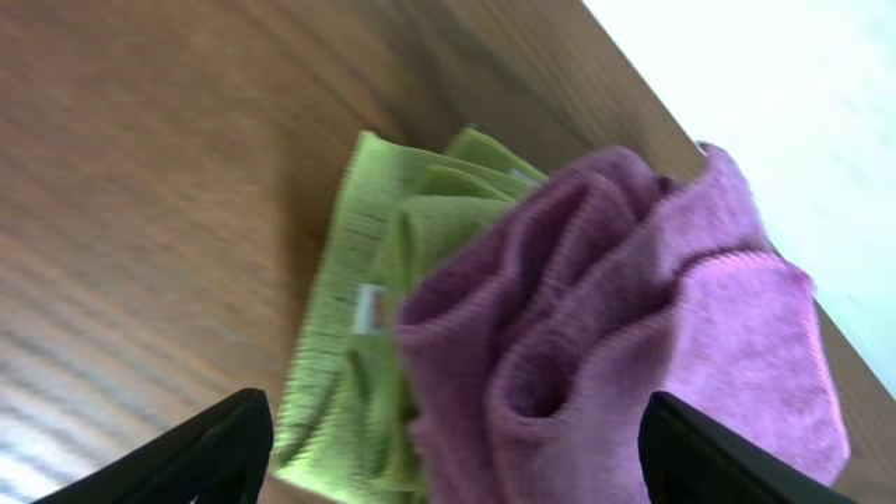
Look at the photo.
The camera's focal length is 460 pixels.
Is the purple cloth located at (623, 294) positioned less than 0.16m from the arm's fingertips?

yep

